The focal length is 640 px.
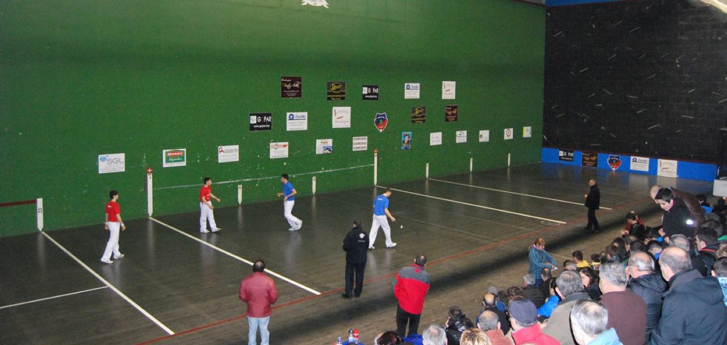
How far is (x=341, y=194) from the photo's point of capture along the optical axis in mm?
21406

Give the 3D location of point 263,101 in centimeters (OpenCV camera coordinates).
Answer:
(-308, -217, 1961)

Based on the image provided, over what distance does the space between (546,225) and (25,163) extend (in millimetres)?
13156

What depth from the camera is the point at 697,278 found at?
550 centimetres

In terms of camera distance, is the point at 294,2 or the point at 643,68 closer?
the point at 294,2

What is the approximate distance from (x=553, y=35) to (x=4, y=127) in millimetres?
22642

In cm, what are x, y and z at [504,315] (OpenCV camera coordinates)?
(166, 168, 753)

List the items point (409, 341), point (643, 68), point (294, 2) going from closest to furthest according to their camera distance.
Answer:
point (409, 341) < point (294, 2) < point (643, 68)

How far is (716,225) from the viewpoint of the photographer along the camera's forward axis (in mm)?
9281

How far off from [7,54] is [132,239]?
517cm

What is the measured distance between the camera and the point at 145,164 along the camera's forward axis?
17422 millimetres

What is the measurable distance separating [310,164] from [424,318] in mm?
11488

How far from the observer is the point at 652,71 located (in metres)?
25.9

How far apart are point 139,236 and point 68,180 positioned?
2.48 metres

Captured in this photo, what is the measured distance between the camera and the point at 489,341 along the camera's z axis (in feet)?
15.1

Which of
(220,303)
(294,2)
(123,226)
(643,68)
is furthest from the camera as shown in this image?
(643,68)

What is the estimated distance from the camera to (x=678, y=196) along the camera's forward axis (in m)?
11.4

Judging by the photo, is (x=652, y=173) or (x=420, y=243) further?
(x=652, y=173)

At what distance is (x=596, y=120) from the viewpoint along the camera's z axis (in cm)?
2795

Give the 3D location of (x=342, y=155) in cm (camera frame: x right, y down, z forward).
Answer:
(-73, -57, 2200)

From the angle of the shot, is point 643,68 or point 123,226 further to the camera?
point 643,68

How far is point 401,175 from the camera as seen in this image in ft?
78.8

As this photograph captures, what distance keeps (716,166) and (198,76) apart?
63.4 feet
